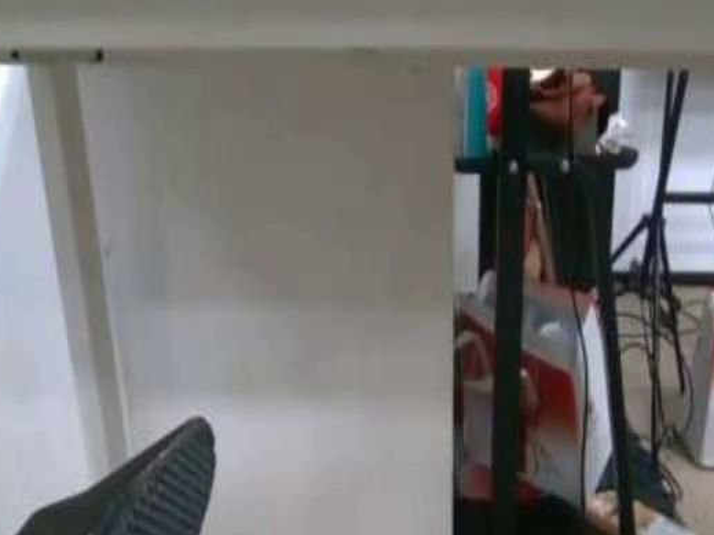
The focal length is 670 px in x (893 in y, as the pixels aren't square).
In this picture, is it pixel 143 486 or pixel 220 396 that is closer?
pixel 143 486

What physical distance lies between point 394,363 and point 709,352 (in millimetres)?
936

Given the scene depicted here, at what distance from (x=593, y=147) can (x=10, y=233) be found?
2.590 ft

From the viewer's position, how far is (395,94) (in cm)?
81.2

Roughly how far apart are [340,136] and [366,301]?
156 millimetres

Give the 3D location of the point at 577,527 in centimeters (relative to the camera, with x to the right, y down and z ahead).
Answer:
(38.4, 33.7, 109.7)

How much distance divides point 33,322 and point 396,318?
475mm

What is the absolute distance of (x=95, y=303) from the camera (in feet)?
2.795

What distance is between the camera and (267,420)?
2.947ft

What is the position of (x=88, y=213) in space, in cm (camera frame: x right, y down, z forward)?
(-31.6, -4.5, 85.1)

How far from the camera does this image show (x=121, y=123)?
0.853m

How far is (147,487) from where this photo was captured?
0.090m

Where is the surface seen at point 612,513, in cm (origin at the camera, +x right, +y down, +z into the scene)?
(45.3, 32.5, 111.0)

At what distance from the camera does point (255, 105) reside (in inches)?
32.78

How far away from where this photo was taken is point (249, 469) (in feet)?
2.999

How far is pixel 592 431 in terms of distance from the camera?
1.021 m

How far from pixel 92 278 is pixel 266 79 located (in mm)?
278

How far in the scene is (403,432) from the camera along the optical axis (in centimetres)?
88.1

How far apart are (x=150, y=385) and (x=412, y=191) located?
395mm

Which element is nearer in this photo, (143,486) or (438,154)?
(143,486)
